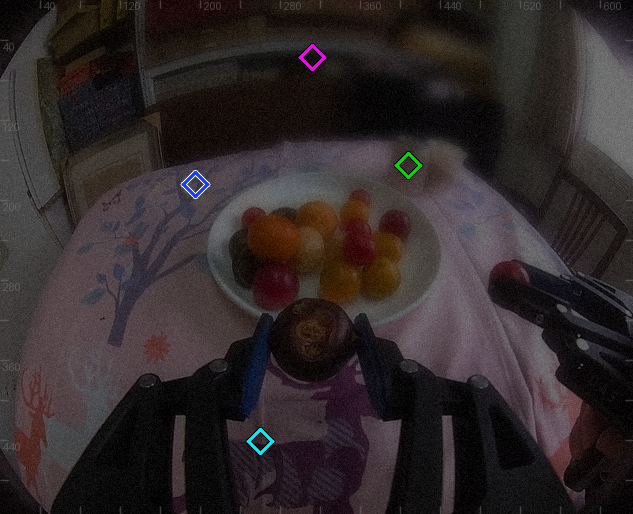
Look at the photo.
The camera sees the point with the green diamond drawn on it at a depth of 331 millimetres.
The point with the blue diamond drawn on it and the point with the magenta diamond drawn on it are 945 millimetres apart.
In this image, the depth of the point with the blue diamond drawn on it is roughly 395 millimetres.
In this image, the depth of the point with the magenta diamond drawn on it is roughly 842 millimetres.
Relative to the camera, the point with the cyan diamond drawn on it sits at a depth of 139 millimetres.
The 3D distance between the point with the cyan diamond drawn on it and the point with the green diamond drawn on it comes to 385 millimetres.
